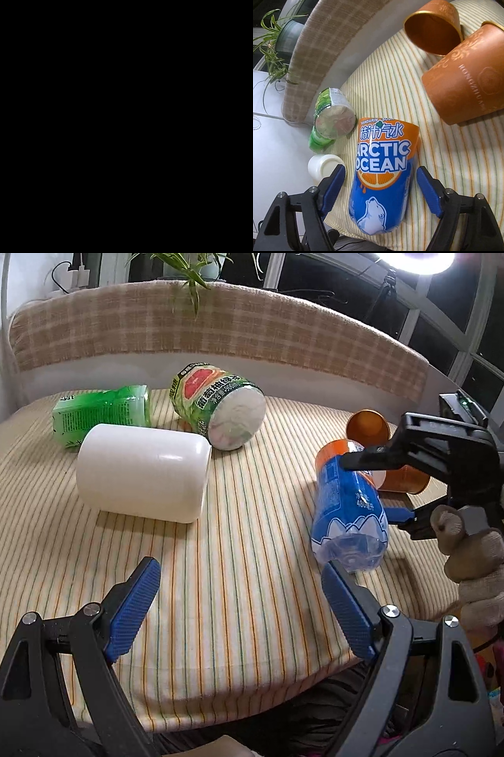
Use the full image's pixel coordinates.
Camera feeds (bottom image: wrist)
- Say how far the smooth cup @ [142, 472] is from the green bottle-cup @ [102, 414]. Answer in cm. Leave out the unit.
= 12.4
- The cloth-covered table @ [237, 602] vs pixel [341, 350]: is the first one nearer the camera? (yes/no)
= Yes.
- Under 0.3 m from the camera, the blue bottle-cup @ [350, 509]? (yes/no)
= Yes.
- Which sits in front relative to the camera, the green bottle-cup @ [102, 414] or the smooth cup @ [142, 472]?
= smooth cup
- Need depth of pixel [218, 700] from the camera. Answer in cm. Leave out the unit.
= 11.8
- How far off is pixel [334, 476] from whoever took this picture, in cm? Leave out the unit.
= 19.7
